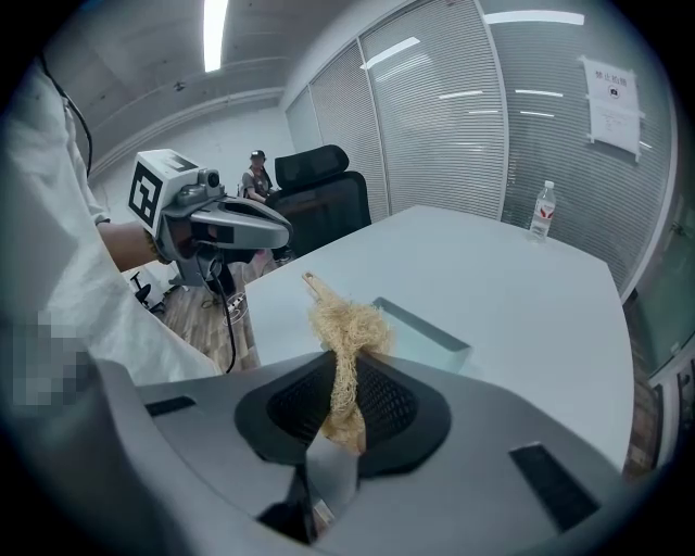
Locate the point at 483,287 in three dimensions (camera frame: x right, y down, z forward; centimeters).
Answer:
(27.1, 2.3, 27.9)

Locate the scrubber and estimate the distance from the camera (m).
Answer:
(348,338), 0.105 m

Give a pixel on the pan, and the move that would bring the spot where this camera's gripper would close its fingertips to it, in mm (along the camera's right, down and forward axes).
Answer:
[424,329], offset (120, 29, 125)

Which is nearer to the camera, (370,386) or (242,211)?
(370,386)

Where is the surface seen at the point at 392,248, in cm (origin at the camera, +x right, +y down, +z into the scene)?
(12.4, -8.0, 46.8)

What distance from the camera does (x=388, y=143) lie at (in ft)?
3.72

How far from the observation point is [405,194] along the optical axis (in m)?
1.29

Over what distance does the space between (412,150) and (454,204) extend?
52.1 centimetres

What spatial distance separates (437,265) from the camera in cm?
36.6

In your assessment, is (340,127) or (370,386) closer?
(370,386)

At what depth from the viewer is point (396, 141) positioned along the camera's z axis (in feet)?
3.51

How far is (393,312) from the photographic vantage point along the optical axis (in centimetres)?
27.3

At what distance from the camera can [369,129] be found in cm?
116.1

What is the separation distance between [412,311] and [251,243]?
0.27 meters

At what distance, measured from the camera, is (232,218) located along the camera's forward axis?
0.13 metres

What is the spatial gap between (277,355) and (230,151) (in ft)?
10.17

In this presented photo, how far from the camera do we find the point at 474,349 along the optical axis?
0.637 feet

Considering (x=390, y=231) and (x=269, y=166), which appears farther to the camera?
(x=269, y=166)

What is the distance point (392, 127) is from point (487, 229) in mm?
1160
